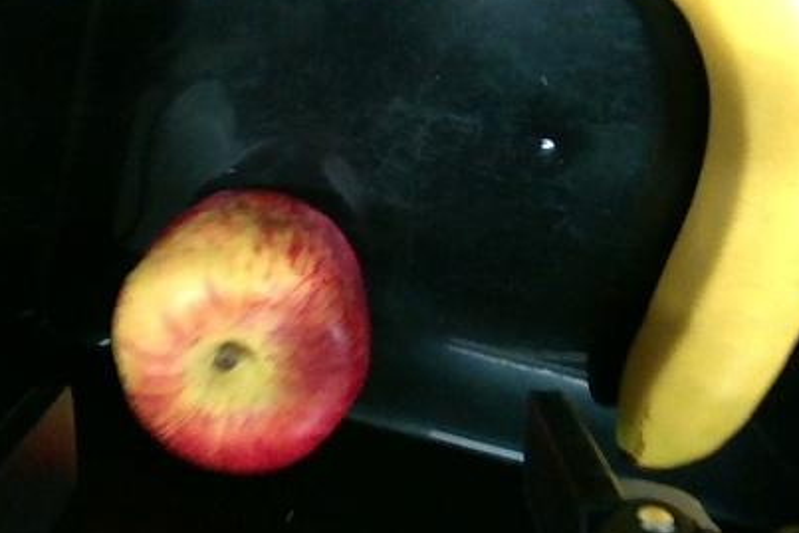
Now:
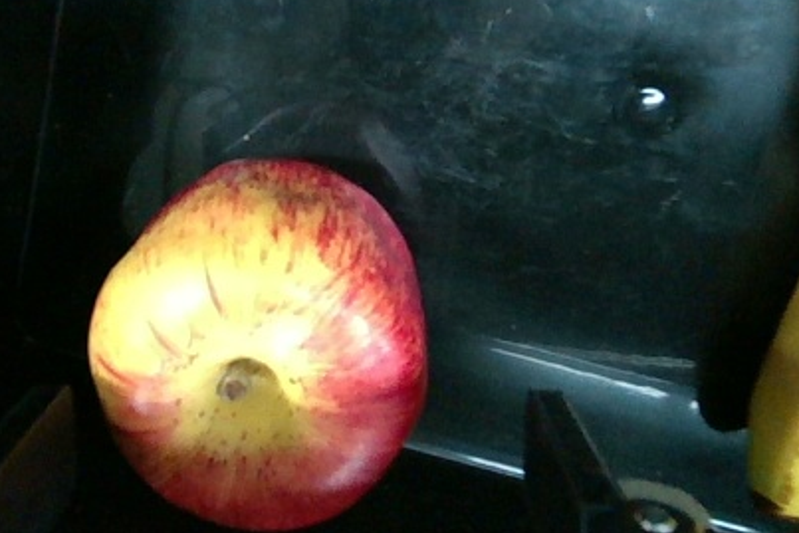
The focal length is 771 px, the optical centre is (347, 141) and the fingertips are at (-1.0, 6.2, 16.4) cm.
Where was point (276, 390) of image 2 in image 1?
[257, 364]
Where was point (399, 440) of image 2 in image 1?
[346, 402]
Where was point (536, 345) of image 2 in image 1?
[458, 336]
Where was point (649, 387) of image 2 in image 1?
[546, 370]
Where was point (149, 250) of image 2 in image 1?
[163, 261]
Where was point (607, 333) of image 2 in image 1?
[514, 328]
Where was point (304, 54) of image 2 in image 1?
[278, 103]
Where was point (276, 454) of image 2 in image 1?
[255, 413]
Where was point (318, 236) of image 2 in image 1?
[289, 252]
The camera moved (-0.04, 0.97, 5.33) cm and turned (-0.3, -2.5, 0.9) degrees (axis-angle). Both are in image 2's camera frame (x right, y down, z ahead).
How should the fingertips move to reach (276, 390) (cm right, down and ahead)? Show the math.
Same point in image 1: (257, 364)
Lens distortion: small
Corrected for the turn = (257, 364) rotated by (0.3, 2.5, -0.9) degrees = (295, 360)
Shift in y = 360 - 390 = -30 px
Pixels from centre = 360 - 141 = 219 px
Depth = (focal length * move down - pixels from centre * move ahead) / shift = (771 * 0.97 - 219 * 5.33) / (-30) = (747.87 - 1167.27) / (-30) = -419.4 / (-30) = 14.0 cm
Right of the camera = (x - centre x) * depth / focal length = (276 - 347) * 14.0 / 771 = -1.3 cm
Down from the camera = (y - centre y) * depth / focal length = (390 - 141) * 14.0 / 771 = 4.5 cm
From the fingertips = (right, down, depth) - fingertips = (-1.3, 4.5, 14.0) - (-1.0, 6.2, 16.4) = (-0.3, -1.7, -2.4) cm
Between the fingers? no
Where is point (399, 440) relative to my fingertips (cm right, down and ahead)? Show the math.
Same point in image 1: (346, 402)
Lens distortion: small
Corrected for the turn = (346, 402) rotated by (0.3, 2.5, -0.9) degrees = (384, 397)
Shift in y = 397 - 440 = -43 px
Pixels from centre = 397 - 141 = 256 px
Depth = (focal length * move down - pixels from centre * move ahead) / shift = (771 * 0.97 - 256 * 5.33) / (-43) = (747.87 - 1364.48) / (-43) = -616.61 / (-43) = 14.3 cm
Right of the camera = (x - centre x) * depth / focal length = (399 - 347) * 14.3 / 771 = 1.0 cm
Down from the camera = (y - centre y) * depth / focal length = (440 - 141) * 14.3 / 771 = 5.5 cm
From the fingertips = (right, down, depth) - fingertips = (1.0, 5.5, 14.3) - (-1.0, 6.2, 16.4) = (2.0, -0.7, -2.1) cm
Between the fingers? maybe
